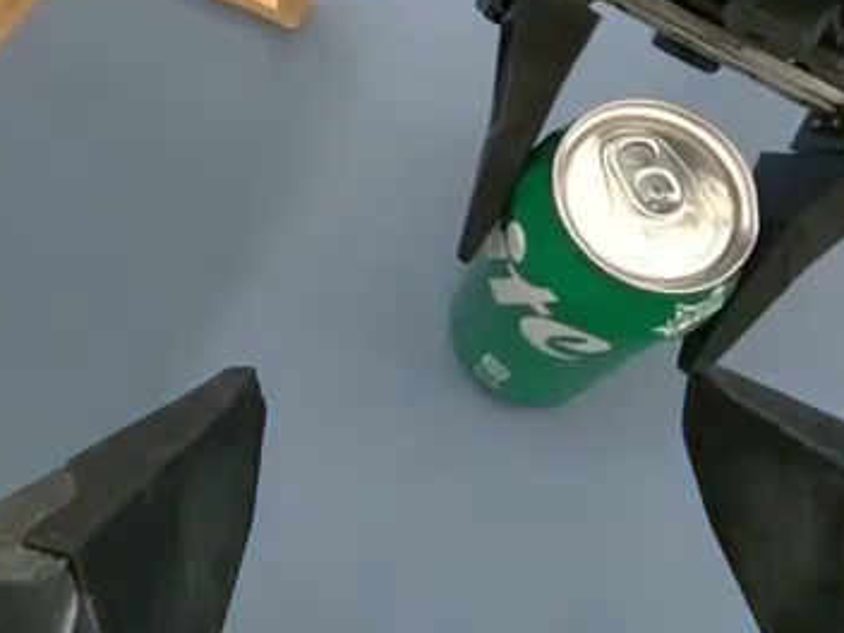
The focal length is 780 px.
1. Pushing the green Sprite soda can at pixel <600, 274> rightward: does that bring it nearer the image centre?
No
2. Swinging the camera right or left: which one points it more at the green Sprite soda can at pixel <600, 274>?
Right
